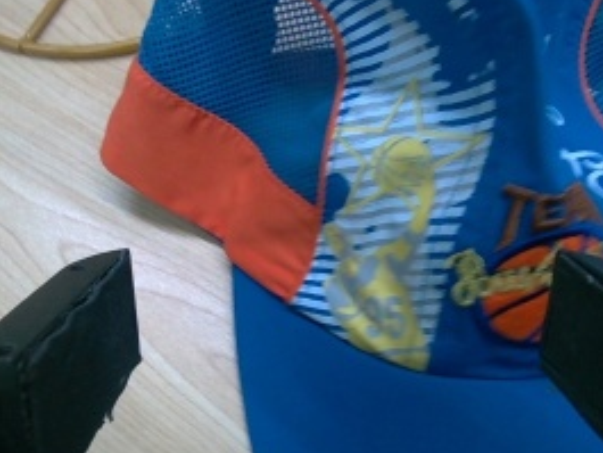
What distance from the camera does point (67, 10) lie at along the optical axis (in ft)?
0.75

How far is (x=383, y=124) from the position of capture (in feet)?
0.46

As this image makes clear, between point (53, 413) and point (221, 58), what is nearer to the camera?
point (53, 413)

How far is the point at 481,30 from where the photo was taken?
0.12 meters

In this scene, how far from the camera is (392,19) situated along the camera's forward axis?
0.425 feet

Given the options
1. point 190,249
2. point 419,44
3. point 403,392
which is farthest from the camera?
point 190,249

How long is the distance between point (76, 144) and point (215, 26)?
86mm

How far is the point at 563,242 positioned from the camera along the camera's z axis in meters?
0.13

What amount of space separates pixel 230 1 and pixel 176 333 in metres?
0.10

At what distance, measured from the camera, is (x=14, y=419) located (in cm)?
5.9

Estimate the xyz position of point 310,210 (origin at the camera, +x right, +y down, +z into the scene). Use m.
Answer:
(0.003, -0.005, 0.155)

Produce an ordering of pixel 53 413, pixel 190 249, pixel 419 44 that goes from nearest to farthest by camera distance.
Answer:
1. pixel 53 413
2. pixel 419 44
3. pixel 190 249

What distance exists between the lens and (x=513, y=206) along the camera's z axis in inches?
5.24

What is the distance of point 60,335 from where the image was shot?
66 millimetres

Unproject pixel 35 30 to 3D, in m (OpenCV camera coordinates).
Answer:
(-0.117, -0.086, 0.218)

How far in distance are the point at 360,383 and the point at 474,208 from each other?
0.208 feet

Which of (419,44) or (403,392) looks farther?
(403,392)

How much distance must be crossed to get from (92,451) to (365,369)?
3.42 inches

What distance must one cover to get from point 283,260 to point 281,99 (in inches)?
2.02

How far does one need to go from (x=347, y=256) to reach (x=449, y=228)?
0.03 m

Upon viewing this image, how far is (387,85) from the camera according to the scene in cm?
13.7

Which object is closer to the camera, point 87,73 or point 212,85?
point 212,85

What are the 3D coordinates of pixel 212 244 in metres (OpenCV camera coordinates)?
(-0.033, 0.007, 0.181)
